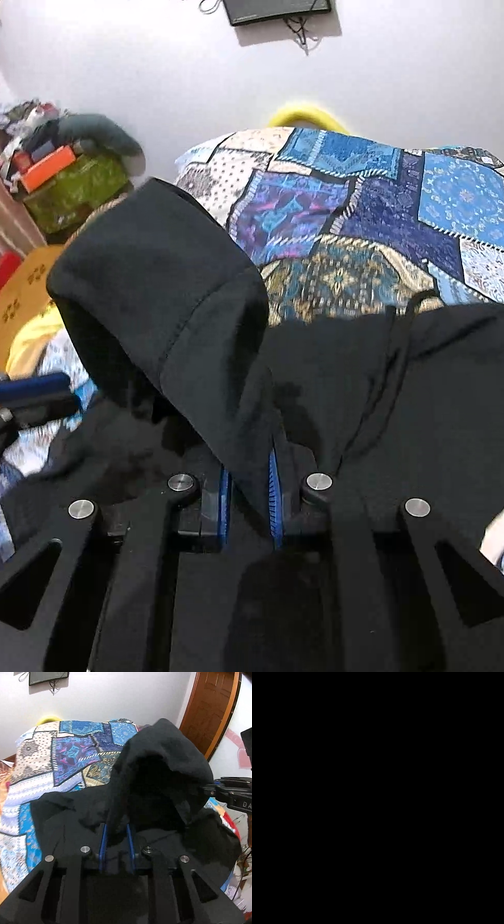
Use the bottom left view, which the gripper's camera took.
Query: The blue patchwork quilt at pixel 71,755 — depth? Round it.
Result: Depth: 40 cm.
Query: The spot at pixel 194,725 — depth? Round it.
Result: Depth: 152 cm.
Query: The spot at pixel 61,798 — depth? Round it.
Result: Depth: 28 cm.
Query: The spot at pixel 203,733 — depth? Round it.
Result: Depth: 143 cm.
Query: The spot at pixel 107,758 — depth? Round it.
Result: Depth: 38 cm.
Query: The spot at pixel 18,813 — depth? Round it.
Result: Depth: 28 cm.
